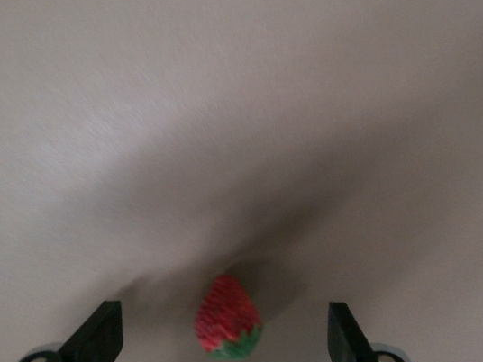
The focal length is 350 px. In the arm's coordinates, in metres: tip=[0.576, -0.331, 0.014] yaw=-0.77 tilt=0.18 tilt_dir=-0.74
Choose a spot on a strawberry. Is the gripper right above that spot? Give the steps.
Strawberry: at (228, 324)
Going straight down, the gripper lands at: (226, 309)
Gap right in the image ≈ 0.000 m
Gap up in the image ≈ -0.004 m
Image right, in the arm's axes = (cos(yaw), sin(yaw)) = (cos(-0.77), sin(-0.77)) = (0.718, -0.696)
Image up, in the arm's axes = (-sin(yaw), cos(yaw)) = (0.696, 0.718)
Move = gap right * image right + gap up * image up = 0.000 * (0.718, -0.696) + (-0.004) * (0.696, 0.718) = (-0.003, -0.003) m
Goal = tip + move = (0.576, -0.331) + (-0.003, -0.003) = (0.573, -0.334) m
Distance to move = sqrt((-0.003)^2 + (-0.003)^2) = 0.004 m
Lined up (within 0.02 m)? 0.004 < 0.02, so yes
